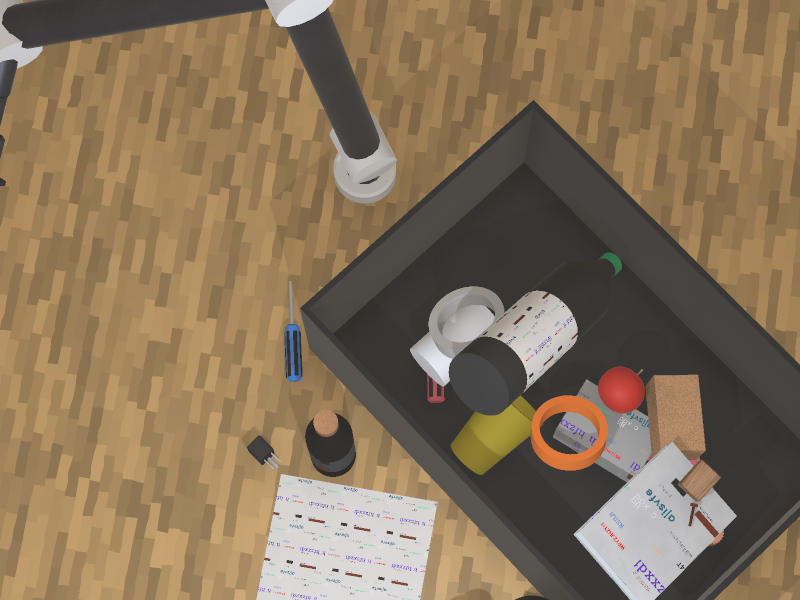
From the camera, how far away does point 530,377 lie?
2.357 metres

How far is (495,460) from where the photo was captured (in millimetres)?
2510

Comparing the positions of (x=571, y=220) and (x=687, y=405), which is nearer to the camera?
(x=687, y=405)

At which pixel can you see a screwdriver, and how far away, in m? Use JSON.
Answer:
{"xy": [293, 346], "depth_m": 2.595}

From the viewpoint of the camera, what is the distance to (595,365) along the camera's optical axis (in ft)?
8.544

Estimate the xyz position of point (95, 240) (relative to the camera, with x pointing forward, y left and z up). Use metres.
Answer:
(2.655, 0.415, 0.081)

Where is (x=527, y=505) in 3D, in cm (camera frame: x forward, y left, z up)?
(255.8, -16.8, -27.0)

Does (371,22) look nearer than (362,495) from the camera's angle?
No

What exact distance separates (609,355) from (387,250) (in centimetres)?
35.3

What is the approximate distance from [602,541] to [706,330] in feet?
1.168

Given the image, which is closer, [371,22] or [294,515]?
[294,515]

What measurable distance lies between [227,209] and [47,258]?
0.831 ft

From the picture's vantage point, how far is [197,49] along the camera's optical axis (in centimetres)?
272.3

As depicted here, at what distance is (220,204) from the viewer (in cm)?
266.7

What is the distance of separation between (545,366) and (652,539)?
0.250m

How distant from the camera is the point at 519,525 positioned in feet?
8.372

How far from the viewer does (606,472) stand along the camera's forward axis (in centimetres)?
256.8

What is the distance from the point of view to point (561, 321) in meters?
2.400
